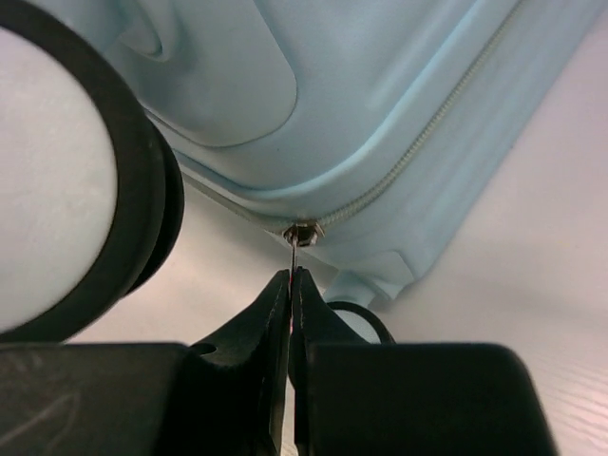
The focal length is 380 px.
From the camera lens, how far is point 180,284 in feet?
1.066

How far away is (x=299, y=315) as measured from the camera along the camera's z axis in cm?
9.8

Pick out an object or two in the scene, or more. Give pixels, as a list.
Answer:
- zipper [427,133]

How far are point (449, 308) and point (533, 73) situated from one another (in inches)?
5.56

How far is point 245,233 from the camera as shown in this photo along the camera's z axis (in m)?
0.317

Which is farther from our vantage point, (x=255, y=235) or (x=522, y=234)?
(x=255, y=235)

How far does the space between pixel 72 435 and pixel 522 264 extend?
0.223m

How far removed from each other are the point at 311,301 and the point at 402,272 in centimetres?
10.9

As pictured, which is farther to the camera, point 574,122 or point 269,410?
point 574,122

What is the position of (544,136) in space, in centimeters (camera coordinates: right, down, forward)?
(15.1, -6.0, 23.5)

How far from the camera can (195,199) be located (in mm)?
371

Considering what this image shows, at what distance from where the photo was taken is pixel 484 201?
0.764 feet

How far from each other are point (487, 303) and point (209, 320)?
0.197 meters

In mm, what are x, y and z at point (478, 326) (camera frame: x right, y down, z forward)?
(93, 52, 201)

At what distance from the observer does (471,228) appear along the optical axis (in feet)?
0.752

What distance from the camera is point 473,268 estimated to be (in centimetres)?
21.7

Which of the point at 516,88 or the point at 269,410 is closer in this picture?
the point at 269,410

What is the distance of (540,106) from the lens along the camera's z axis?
24.6 cm
